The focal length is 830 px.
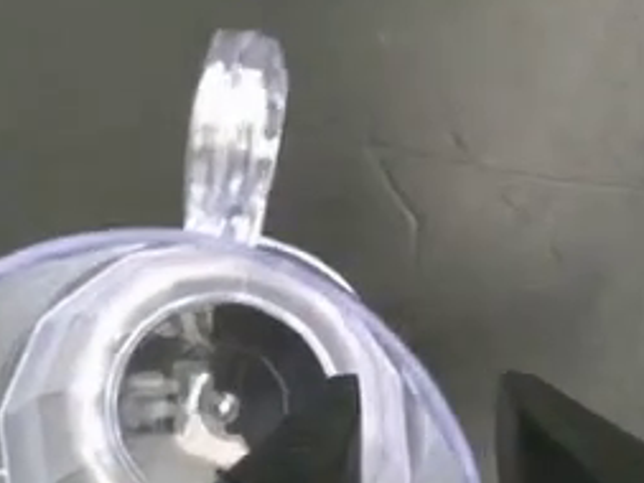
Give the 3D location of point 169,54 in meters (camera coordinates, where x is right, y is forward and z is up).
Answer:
(-0.031, 0.171, 0.038)

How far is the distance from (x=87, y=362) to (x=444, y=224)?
0.254ft

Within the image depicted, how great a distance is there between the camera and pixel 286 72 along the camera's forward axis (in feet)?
0.56

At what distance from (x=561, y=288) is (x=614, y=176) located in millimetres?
26

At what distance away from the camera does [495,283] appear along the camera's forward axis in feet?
0.56

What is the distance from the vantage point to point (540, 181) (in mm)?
171

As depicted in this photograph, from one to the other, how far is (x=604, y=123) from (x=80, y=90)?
0.11 metres

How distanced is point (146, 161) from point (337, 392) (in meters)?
0.09

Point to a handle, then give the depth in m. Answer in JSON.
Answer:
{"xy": [235, 125], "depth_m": 0.172}

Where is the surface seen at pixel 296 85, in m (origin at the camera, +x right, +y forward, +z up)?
(-0.005, 0.171, 0.032)

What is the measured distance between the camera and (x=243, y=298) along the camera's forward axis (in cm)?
16.3

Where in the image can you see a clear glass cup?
[115, 438]

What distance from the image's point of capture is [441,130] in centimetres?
17.1

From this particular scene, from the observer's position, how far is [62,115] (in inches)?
6.76

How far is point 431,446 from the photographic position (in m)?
0.17

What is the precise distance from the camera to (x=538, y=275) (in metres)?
0.17
